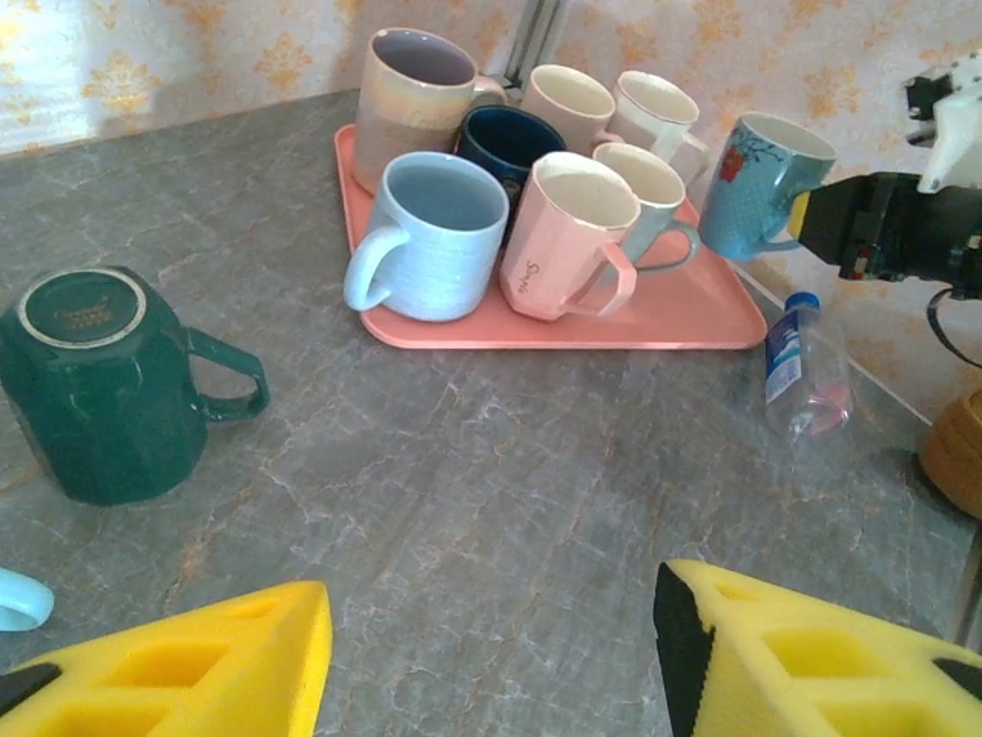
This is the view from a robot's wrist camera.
Would an arrow drawn from the gripper pointing toward the light blue mug at x=424, y=257 aim to the right or left?

left

Would it be a mistake to describe the light blue mug at x=424, y=257 as being to the left of the dark green mug at x=114, y=415 in this photo?

yes

